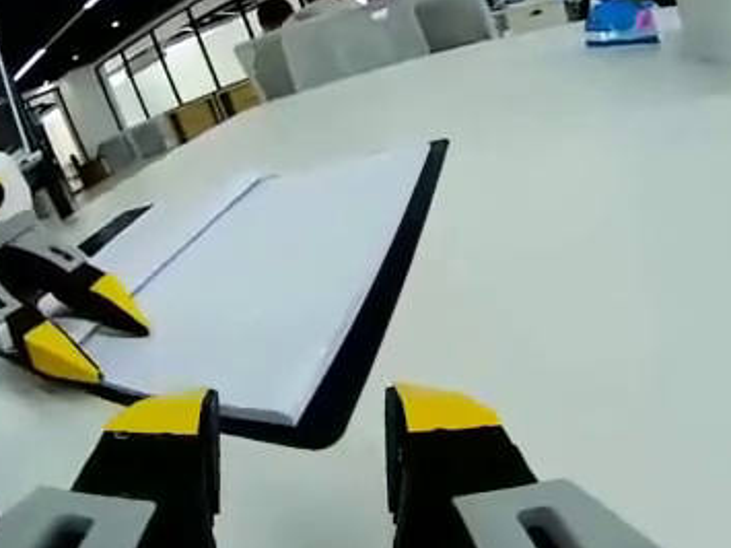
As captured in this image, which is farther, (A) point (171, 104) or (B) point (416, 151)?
(A) point (171, 104)

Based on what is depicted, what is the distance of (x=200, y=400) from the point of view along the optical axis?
9.6 centimetres

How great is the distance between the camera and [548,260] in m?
0.194

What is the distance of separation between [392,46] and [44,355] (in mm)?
1305

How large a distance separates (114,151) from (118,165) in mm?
196

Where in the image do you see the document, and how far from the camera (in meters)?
[279, 262], 0.275 meters

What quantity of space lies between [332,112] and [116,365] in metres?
0.611

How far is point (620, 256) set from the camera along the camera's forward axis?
0.574 ft

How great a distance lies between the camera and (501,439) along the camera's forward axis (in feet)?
0.285

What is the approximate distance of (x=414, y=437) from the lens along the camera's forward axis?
8.9 centimetres

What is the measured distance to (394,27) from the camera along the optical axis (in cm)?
119.5

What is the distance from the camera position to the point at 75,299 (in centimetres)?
24.3

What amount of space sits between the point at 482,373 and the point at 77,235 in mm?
643

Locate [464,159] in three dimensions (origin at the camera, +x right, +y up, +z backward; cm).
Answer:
(8.1, 8.9, -33.5)

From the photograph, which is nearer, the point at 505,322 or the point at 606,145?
the point at 505,322

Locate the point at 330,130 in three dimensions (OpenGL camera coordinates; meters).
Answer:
(-0.047, 0.198, -0.578)

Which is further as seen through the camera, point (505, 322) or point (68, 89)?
point (68, 89)

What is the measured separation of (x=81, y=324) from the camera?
0.270 meters
